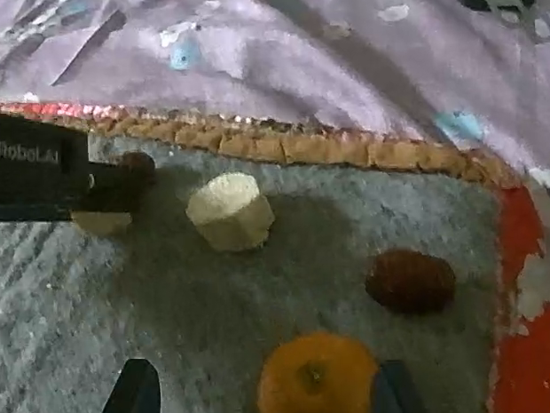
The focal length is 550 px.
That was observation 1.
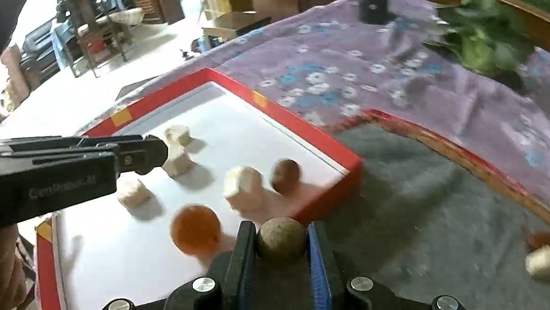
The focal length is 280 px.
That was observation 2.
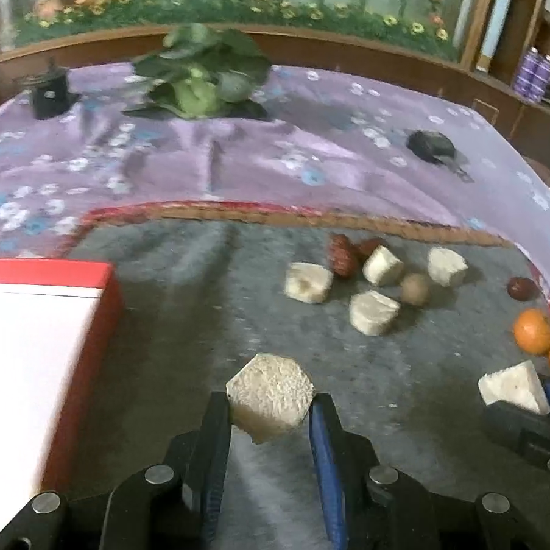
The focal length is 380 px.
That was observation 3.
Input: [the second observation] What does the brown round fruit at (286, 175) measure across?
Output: 2.4 centimeters
